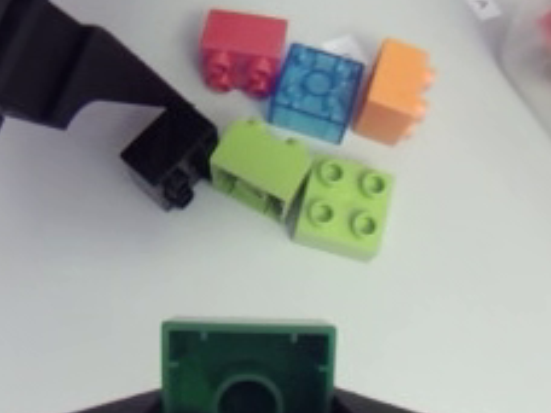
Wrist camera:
Which way must the orange brick at (390, 112) move to be centred horizontally in the photo, right or left? Left.
If someone slid the blue brick at (320, 76) over to the lime green brick at (262, 163), would it travel up or down in the frame? Down.
In image coordinates, is the lime green brick at (262, 163) located right or left of the orange brick at (390, 112)? Left.
Does the lime green brick at (262, 163) have a width smaller than 6 cm? Yes.
